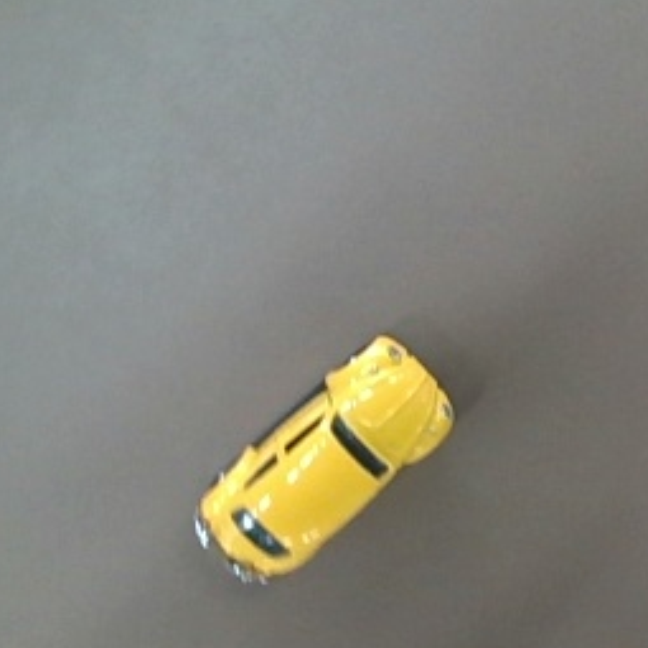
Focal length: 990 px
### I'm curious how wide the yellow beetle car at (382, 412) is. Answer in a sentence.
The real width of the yellow beetle car at (382, 412) is roughly 4.6 cm.

